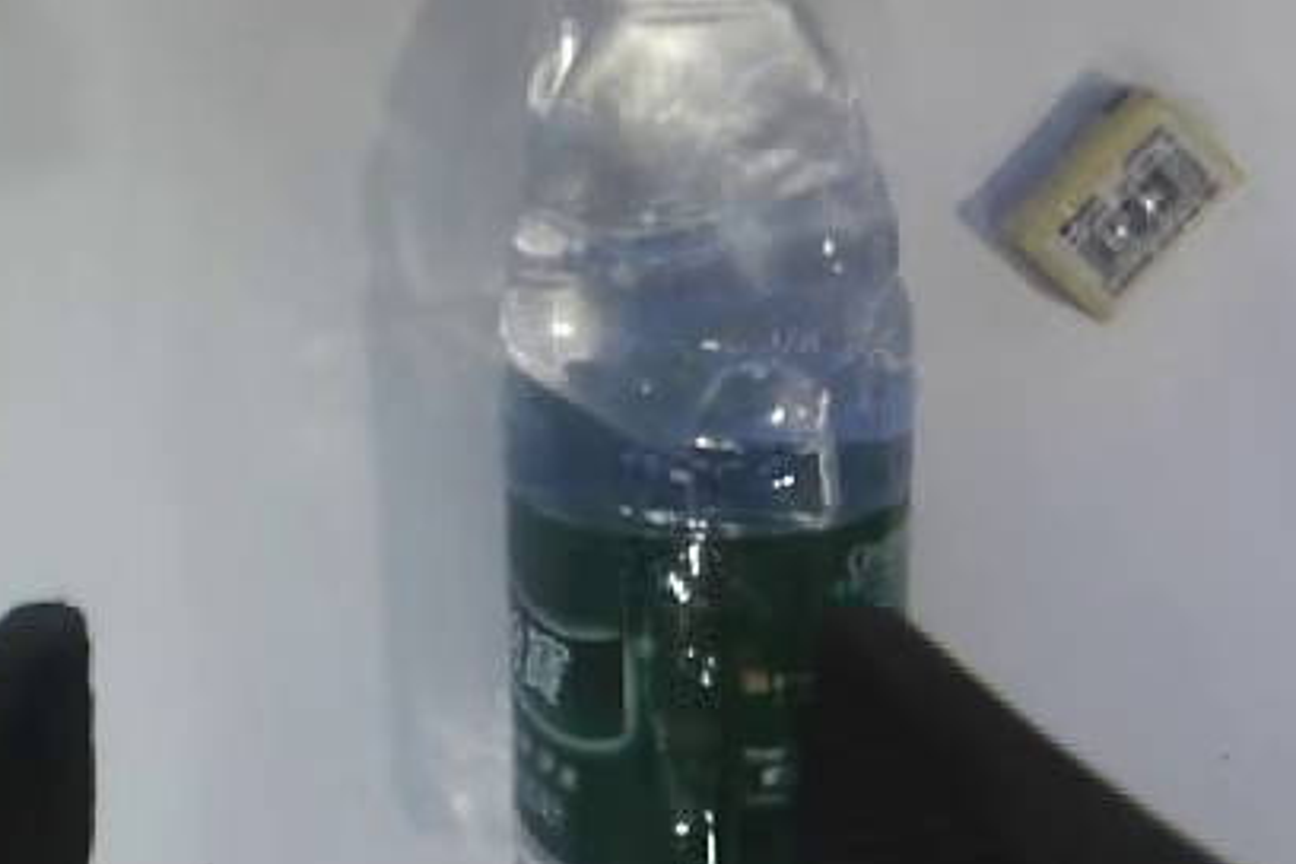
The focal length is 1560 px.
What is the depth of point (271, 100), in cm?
24.8
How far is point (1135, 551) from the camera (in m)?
0.275
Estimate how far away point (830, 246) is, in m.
0.211
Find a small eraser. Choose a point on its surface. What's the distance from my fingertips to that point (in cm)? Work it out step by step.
Where the fingertips would meet: pixel (448, 712), depth ≈ 12.0 cm
Small eraser: pixel (1113, 198), depth ≈ 24.8 cm
Ahead = object depth - fingertip depth = 24.8 - 12.0 = 12.8 cm
Right of the fingertips ≈ 10.7 cm
Down from the fingertips ≈ -4.8 cm
Straight-line distance = sqrt(ahead^2 + right^2 + down^2) = sqrt(12.8^2 + 10.7^2 + (-4.8)^2) = 17.4 cm
